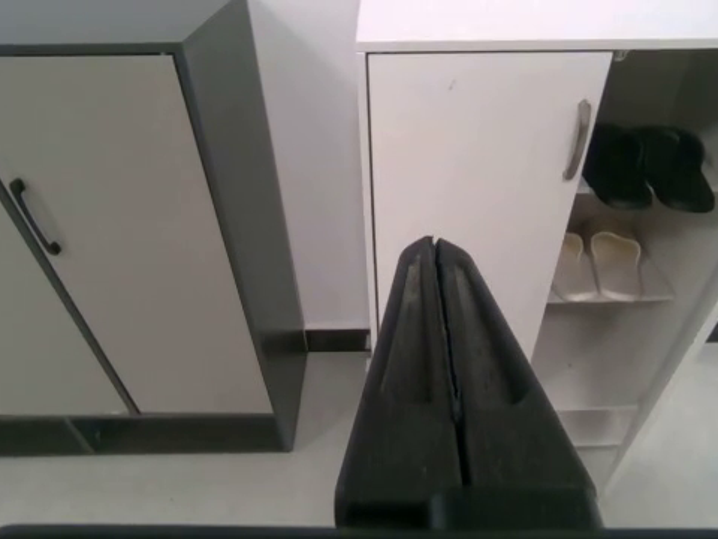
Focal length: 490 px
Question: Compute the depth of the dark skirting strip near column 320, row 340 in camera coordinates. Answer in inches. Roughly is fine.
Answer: about 45 inches

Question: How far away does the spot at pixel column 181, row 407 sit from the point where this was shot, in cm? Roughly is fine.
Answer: about 88 centimetres

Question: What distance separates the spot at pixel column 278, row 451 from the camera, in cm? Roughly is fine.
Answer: about 98 centimetres

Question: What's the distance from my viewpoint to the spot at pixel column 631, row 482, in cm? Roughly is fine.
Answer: about 90 centimetres

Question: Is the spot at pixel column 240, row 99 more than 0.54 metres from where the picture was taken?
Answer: yes

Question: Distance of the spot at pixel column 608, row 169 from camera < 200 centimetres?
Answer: yes

